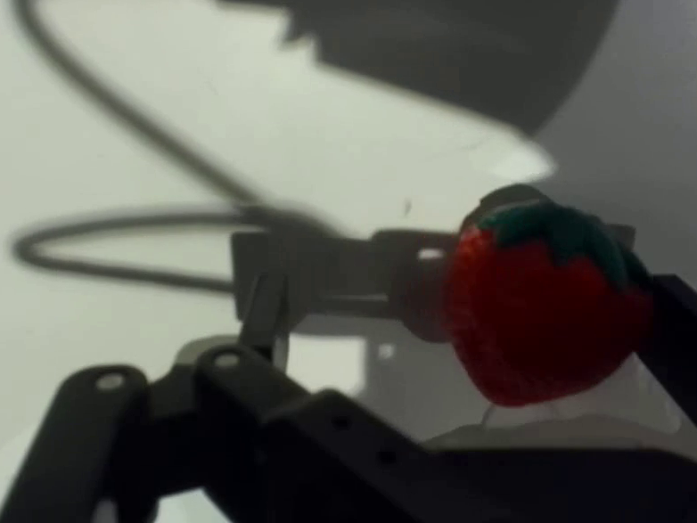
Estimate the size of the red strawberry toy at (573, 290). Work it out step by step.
Real span ≈ 4.6 cm
Edges: (446, 326), (645, 270)
Span in the image = √((645 - 446)² + (326 - 270)²) = 207 px
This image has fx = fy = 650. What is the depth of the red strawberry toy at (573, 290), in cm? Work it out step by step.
Depth = focal length · real span / span in the image = 650 · 4.6 / 207 = 14.4 cm
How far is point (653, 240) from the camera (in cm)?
17.1
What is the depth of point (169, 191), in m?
0.179
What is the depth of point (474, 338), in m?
0.145
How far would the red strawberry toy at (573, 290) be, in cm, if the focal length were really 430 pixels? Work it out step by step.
Depth = focal length · real span / span in the image = 430 · 4.6 / 207 = 9.6 cm
